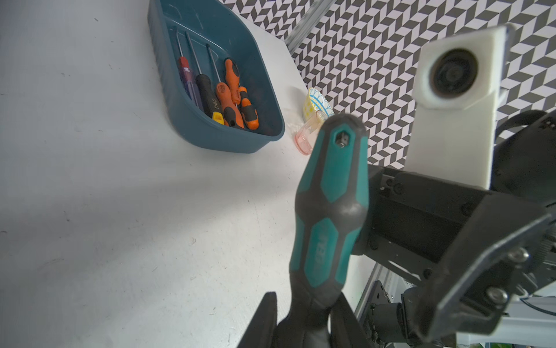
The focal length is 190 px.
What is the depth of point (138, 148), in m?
0.215
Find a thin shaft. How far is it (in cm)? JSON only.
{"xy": [186, 32], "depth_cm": 32.9}
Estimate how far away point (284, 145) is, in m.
0.428
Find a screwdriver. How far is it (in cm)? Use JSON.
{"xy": [211, 105], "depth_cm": 28.5}
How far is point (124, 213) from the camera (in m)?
0.185
